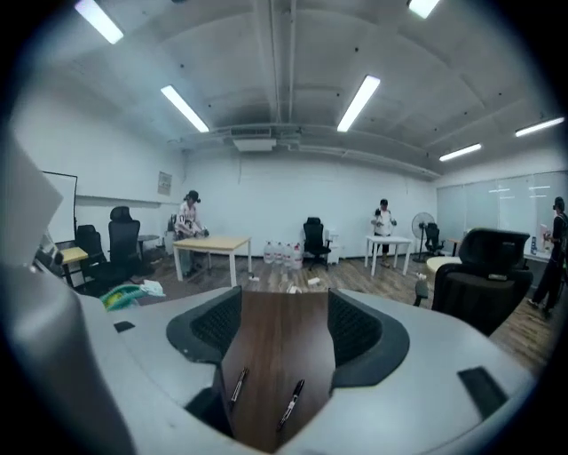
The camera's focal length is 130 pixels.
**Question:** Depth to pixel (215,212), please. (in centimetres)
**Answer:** 341.0cm

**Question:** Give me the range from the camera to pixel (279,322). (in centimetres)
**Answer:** 45.9cm

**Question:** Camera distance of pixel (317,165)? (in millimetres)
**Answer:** 3319mm

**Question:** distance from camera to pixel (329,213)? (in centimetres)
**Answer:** 338.9cm

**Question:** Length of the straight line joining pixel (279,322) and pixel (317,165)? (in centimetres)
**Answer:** 356.9cm

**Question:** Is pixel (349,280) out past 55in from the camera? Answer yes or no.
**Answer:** Yes

